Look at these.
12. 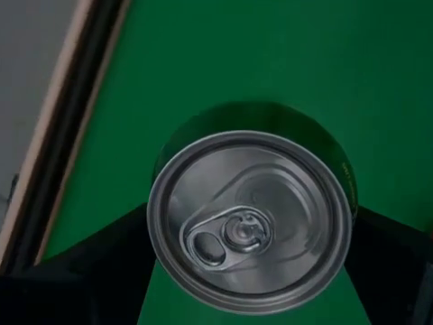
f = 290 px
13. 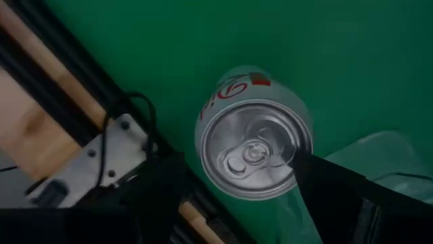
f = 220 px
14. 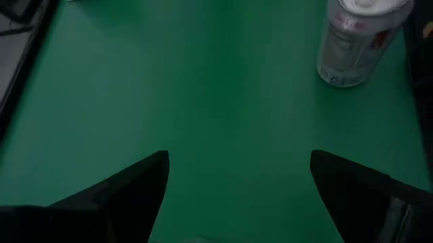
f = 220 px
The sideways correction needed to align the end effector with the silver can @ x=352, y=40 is 0.114 meters to the right.
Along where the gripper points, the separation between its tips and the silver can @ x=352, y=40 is 0.120 meters.
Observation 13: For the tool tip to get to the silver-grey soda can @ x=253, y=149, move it 0.008 meters to the right, 0.007 meters up and 0.001 meters forward.
